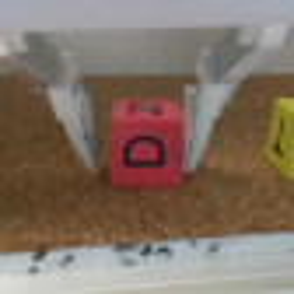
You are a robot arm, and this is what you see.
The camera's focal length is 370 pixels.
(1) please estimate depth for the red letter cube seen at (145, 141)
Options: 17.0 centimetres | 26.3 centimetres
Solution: 17.0 centimetres
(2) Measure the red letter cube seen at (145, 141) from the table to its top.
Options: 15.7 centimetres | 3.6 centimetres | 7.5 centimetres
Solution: 3.6 centimetres
